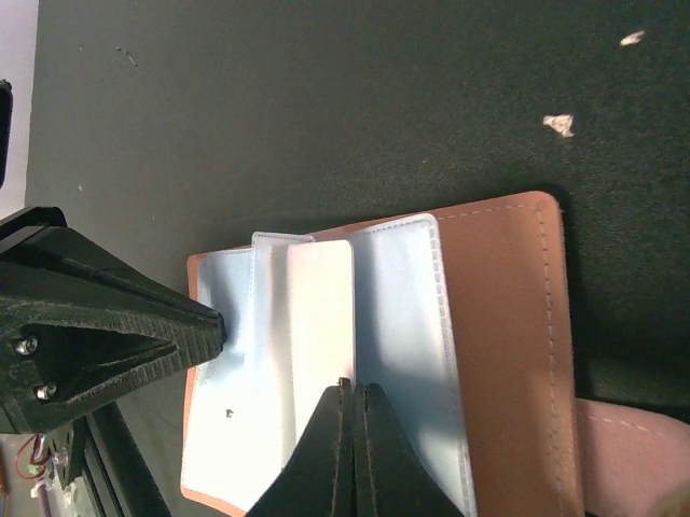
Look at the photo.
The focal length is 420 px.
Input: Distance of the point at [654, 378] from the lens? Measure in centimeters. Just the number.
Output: 7.5
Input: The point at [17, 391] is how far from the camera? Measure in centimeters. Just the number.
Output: 14.7
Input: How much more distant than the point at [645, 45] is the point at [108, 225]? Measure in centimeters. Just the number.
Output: 21.8
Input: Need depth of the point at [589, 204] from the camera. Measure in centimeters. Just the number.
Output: 8.2
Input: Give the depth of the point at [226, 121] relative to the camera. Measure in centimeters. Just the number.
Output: 18.0
